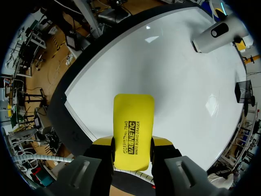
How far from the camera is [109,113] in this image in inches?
7.03

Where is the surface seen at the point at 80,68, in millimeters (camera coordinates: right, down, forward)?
(-136, -81, 185)

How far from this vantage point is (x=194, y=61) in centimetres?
16.6

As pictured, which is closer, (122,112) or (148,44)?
(122,112)

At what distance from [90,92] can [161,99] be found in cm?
15.7

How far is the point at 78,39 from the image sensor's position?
0.561 m

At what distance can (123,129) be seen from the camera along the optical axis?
0.088 meters

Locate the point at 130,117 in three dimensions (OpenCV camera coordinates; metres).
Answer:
(-0.002, 0.018, 0.088)

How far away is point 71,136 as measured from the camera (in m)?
0.189

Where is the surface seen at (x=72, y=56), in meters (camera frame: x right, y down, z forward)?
(-0.881, -0.639, 0.921)

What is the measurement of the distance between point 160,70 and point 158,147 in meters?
0.152

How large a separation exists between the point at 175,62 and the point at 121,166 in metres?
0.223

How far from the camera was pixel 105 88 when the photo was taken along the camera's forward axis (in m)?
0.178

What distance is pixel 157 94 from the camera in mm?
173

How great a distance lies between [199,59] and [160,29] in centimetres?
13.8

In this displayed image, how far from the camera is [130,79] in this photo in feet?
0.576

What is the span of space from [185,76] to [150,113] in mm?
149

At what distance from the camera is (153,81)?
17.3cm

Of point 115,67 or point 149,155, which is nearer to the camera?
point 149,155

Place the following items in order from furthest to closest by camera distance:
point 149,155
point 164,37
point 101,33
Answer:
point 101,33 > point 164,37 > point 149,155

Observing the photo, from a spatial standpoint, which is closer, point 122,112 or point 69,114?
point 122,112

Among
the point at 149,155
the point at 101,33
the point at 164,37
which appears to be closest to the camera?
the point at 149,155

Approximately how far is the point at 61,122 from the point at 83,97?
12.5 cm
